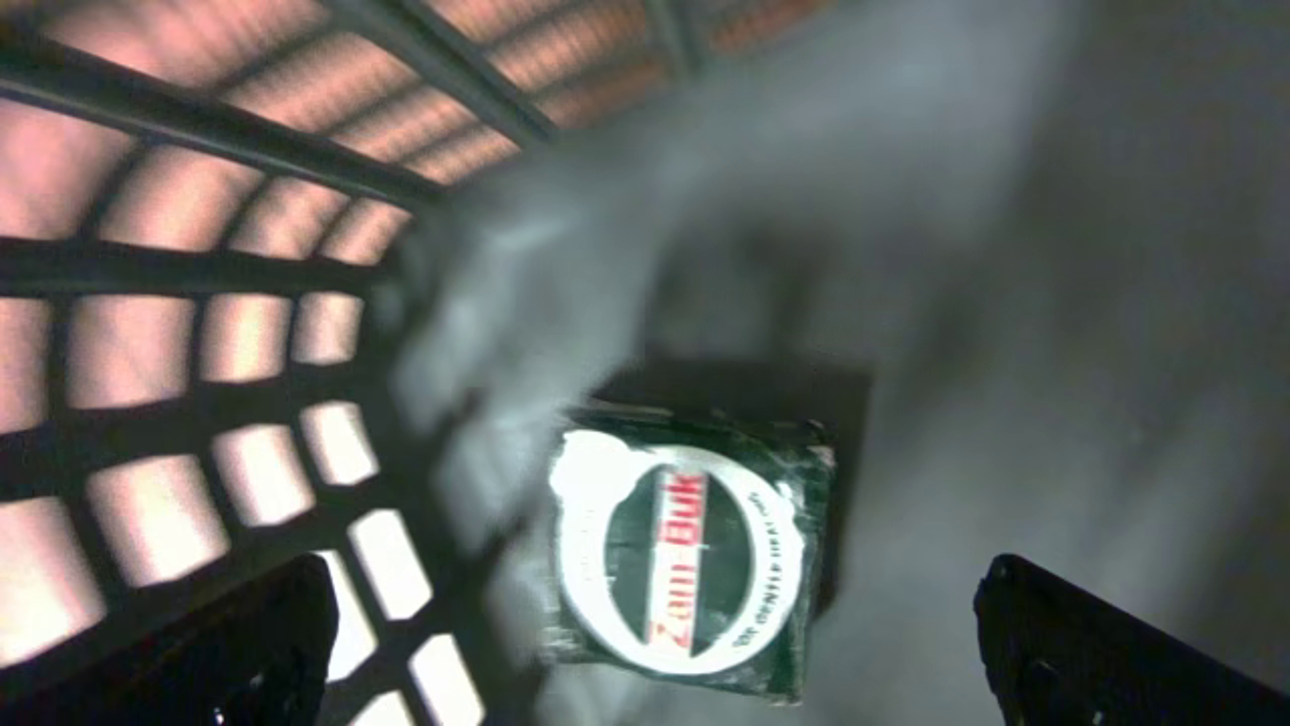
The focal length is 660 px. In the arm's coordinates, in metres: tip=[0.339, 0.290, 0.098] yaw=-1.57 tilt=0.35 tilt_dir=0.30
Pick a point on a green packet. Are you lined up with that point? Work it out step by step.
Green packet: pixel (692, 495)
Spot straight below the gripper: (671, 483)
Offset right in the picture ≈ 0.005 m
Offset up in the picture ≈ -0.002 m
Picture right, in the arm's axes = (cos(yaw), sin(yaw)) = (cos(-1.57), sin(-1.57)) = (0.001, -1.000)
Picture up, in the arm's axes = (-sin(yaw), cos(yaw)) = (1.000, 0.001)
Move = offset right * picture right + offset up * picture up = 0.005 * (0.001, -1.000) + (-0.002) * (1.000, 0.001) = (-0.002, -0.005) m
New position = tip + move = (0.339, 0.290) + (-0.002, -0.005) = (0.337, 0.285) m
Distance to move = sqrt((-0.002)^2 + (-0.005)^2) = 0.005 m
Lined up (within 0.02 m)? 0.005 < 0.02, so yes
